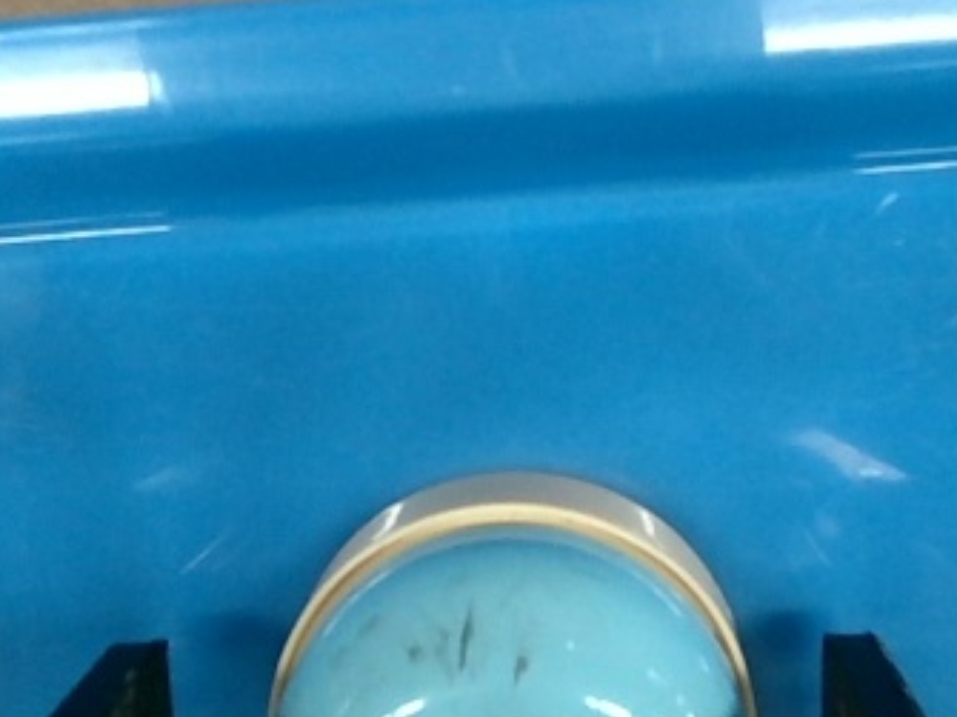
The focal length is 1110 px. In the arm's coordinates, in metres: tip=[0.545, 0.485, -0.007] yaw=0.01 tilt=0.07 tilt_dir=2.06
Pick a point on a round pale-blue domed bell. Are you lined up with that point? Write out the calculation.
Round pale-blue domed bell: at (518, 715)
Spot straight below the gripper: (496, 658)
Error right in the picture ≈ 0.006 m
Error up in the picture ≈ 0.011 m (as if seen from straight overhead; perspective puts the point's pixel below the landing spot)
Picture right, in the arm's axes = (cos(yaw), sin(yaw)) = (cos(0.01), sin(0.01)) = (1.000, 0.010)
Picture up, in the arm's axes = (-sin(yaw), cos(yaw)) = (-0.010, 1.000)
Move = error right × picture right + error up × picture up = 0.006 × (1.000, 0.010) + 0.011 × (-0.010, 1.000) = (0.006, 0.011) m
Target = tip + move = (0.545, 0.485) + (0.006, 0.011) = (0.551, 0.496) m
Distance to move = √(0.006² + 0.011²) = 0.013 m
Lined up (within 0.02 m)? 0.013 < 0.02, so yes
